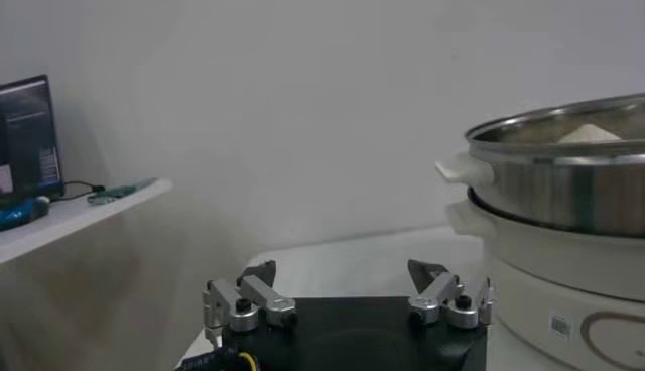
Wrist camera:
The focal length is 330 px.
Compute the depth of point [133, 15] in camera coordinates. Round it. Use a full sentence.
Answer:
The depth of point [133, 15] is 67 centimeters.
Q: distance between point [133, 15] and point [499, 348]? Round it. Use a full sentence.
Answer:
Point [499, 348] lies at a distance from point [133, 15] of about 84 centimeters.
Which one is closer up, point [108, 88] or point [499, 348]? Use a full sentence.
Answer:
In the comparison between point [108, 88] and point [499, 348], the closer to the camera is point [499, 348].
